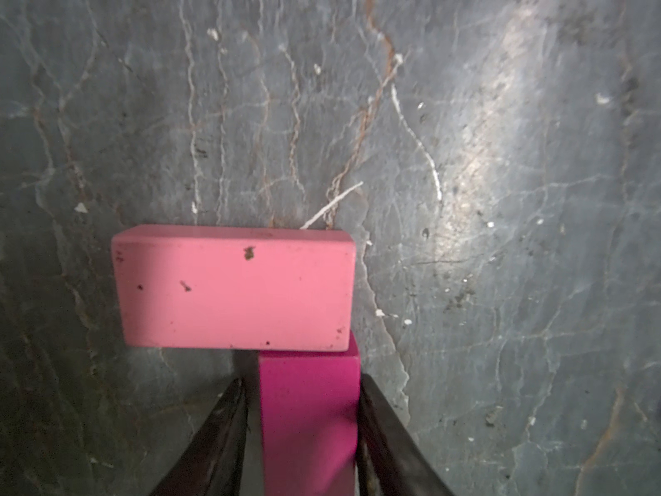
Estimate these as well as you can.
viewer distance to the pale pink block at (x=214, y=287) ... 7 cm
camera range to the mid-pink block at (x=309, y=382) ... 8 cm
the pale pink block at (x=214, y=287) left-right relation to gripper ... left
